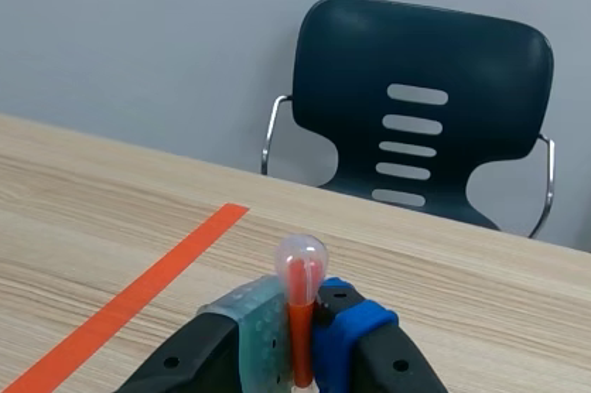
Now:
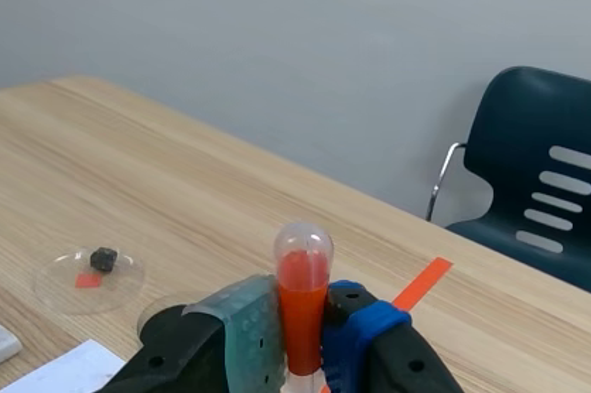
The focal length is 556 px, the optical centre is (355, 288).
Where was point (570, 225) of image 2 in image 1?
[428, 173]
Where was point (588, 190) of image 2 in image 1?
[438, 128]
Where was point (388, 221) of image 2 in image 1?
[157, 170]
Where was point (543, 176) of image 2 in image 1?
[387, 120]
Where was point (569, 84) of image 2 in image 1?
[393, 10]
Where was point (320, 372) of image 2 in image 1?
on the gripper
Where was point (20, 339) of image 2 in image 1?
out of view
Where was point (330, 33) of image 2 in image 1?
out of view
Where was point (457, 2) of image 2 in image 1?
out of view
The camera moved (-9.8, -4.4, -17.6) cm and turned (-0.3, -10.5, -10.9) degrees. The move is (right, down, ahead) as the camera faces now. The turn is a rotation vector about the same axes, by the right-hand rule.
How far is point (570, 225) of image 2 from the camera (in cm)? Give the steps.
Match in image 1: (428, 173)
Lens distortion: small
Corrected for the turn = (428, 173) rotated by (0.3, 10.5, 10.9) degrees = (557, 191)
Shift in y = 191 - 225 = -34 px
Pixels from centre = 191 - 288 = -97 px
Depth = (focal length * move down - pixels from centre * move ahead) / shift = (556 * (-4.4) - (-97) * (-17.6)) / (-34) = (-2446.4 - 1707.2) / (-34) = -4153.6 / (-34) = 122.2 cm
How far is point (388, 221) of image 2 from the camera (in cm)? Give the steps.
Match in image 1: (157, 170)
Lens distortion: small
Corrected for the turn = (157, 170) rotated by (0.3, 10.5, 10.9) degrees = (290, 148)
Shift in x = 290 - 388 = -98 px
Pixels from centre = 290 - 355 = -65 px
Depth = (focal length * move right - pixels from centre * move ahead) / shift = (556 * (-9.8) - (-65) * (-17.6)) / (-98) = (-5448.8 - 1144) / (-98) = -6592.8 / (-98) = 67.3 cm
